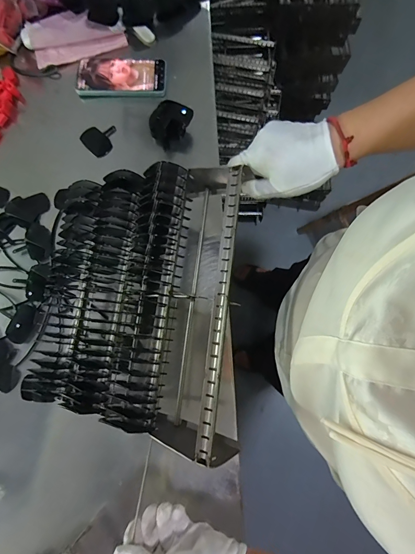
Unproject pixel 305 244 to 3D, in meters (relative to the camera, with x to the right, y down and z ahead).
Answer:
(0.429, -0.145, 1.377)

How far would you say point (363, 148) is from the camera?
31.8 centimetres

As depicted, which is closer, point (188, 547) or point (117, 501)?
point (188, 547)

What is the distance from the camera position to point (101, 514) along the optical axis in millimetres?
474

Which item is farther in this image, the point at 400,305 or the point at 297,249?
the point at 297,249

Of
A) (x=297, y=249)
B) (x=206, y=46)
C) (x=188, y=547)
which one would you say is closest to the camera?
(x=188, y=547)

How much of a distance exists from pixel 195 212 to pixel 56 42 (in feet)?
1.419

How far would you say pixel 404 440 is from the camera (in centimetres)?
18.3

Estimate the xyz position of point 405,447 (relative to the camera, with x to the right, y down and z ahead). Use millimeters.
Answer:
(114, 98, 183)

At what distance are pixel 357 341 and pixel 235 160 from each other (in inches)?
9.35

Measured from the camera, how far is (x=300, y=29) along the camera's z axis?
1.017m

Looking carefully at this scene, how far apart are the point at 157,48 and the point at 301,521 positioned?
1342 mm

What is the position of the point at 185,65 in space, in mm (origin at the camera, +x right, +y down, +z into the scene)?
(-42, -396, 583)

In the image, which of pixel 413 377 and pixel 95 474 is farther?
pixel 95 474

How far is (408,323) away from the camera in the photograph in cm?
19.3

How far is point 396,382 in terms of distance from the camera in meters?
0.195

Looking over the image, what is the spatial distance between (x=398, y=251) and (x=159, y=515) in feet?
1.081

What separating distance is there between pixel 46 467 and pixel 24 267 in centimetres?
30.9

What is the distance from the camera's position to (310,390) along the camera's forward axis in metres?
0.291

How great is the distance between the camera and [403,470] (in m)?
0.180

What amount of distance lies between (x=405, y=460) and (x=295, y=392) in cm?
12.9

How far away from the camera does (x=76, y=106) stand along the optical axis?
0.570 m

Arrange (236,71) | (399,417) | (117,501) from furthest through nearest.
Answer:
(236,71) > (117,501) > (399,417)
